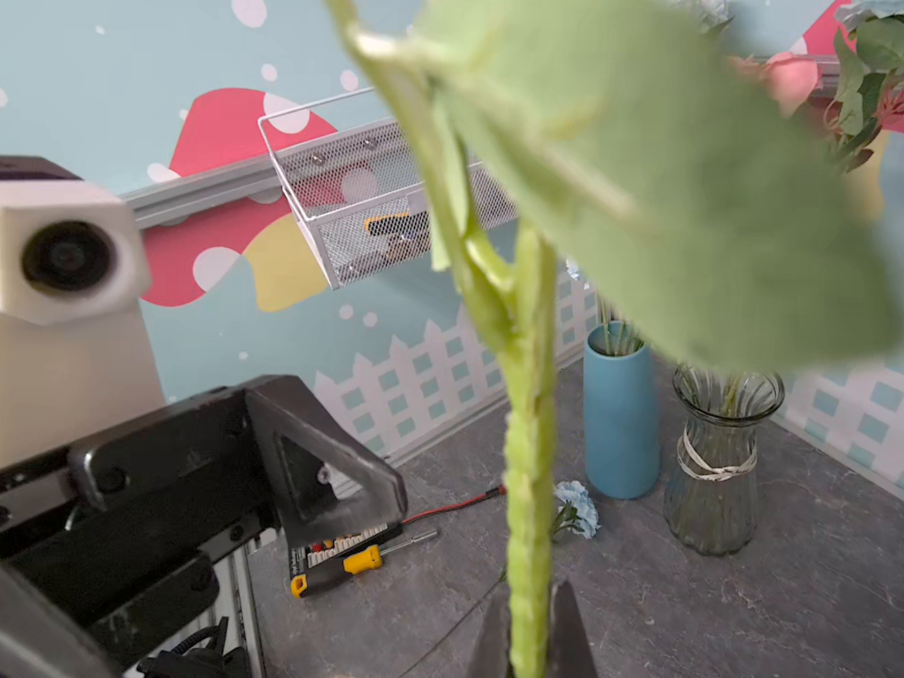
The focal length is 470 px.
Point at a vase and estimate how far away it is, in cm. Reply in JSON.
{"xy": [620, 406], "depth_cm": 53.4}
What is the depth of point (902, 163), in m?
0.473
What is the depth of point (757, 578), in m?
0.524
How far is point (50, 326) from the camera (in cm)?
13.8
